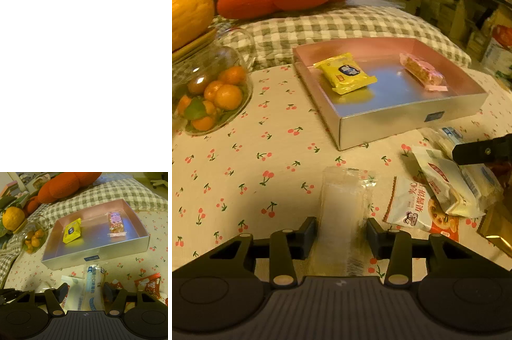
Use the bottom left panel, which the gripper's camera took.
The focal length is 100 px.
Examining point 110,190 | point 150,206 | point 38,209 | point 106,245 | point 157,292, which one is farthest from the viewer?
point 38,209

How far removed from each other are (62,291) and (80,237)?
0.688 feet

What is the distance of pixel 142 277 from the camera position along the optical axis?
0.502ft

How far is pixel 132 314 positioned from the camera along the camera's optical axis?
0.048 metres

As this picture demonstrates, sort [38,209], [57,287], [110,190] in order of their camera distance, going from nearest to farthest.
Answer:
[57,287] < [110,190] < [38,209]

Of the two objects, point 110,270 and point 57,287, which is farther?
point 57,287

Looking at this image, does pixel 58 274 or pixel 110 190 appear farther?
pixel 110 190

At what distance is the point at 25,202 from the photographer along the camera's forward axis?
21.17 inches

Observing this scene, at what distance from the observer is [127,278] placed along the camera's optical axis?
165 millimetres

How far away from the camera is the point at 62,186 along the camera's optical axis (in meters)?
0.299

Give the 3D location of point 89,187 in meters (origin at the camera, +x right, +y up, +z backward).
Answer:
(0.023, 0.311, -0.360)

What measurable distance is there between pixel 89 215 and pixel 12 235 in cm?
50.9

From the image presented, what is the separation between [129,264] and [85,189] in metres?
0.380

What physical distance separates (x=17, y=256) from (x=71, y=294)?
37.0cm

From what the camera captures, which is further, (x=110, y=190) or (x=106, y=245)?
(x=110, y=190)

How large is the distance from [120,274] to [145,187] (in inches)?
13.87

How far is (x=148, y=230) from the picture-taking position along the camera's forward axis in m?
0.206

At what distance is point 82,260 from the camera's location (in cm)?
21.0

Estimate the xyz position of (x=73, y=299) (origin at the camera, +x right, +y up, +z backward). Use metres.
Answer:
(-0.019, -0.078, -0.162)

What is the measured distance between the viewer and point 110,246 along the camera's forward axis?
0.565 ft

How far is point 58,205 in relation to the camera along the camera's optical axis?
37.6cm

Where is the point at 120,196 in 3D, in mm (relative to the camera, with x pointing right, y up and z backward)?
(124, 208, -269)

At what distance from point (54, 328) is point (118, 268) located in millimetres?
169
